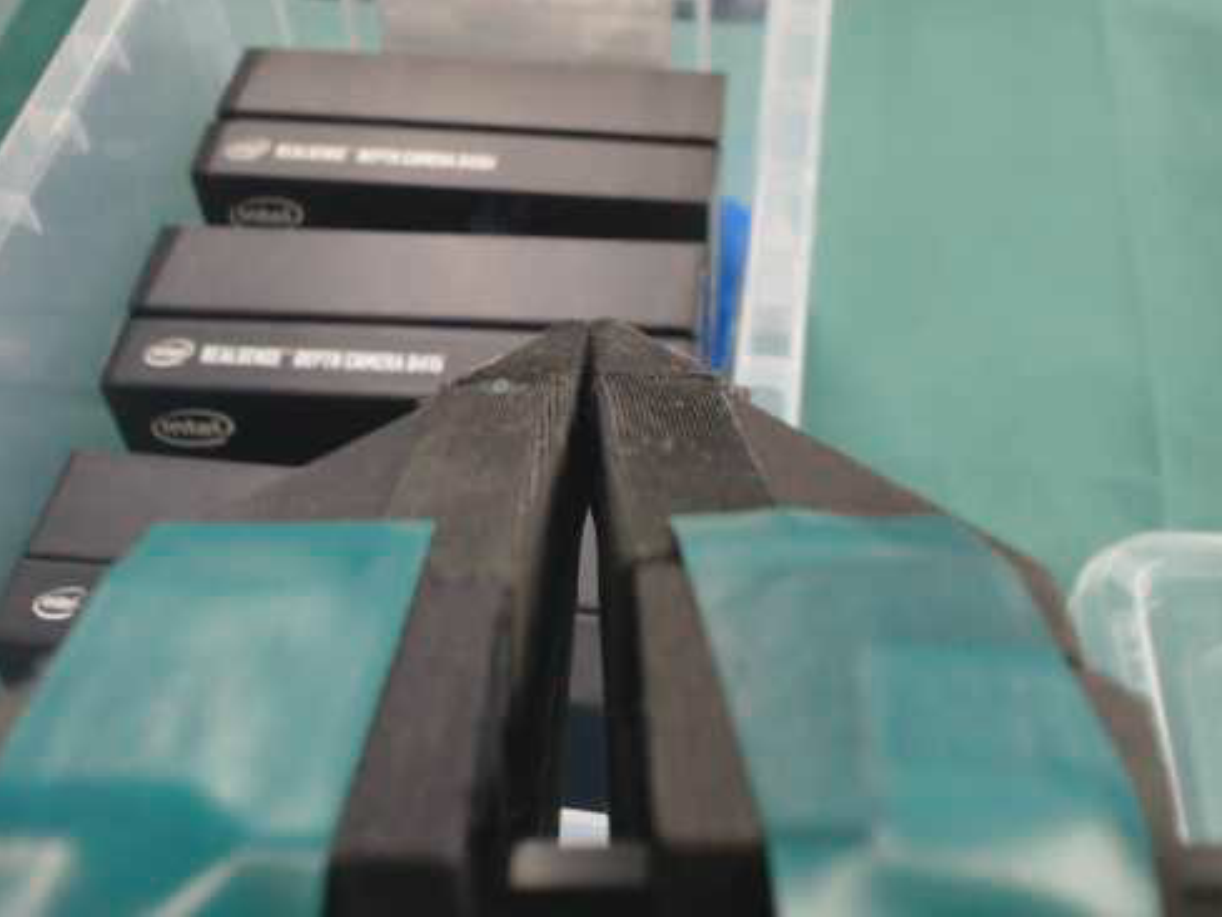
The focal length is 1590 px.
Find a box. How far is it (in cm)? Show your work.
Location: (266, 171)
Endpoints: (193, 171), (712, 187)
Apparent size = √((712 - 193)² + (187 - 171)²) = 519 px
Physical size ≈ 13.5 cm
Distance = focal length × physical size / apparent size = 1590 × 13.5 / 519 = 41.4 cm
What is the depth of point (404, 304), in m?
0.383
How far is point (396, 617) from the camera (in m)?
0.078
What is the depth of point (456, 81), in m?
0.440
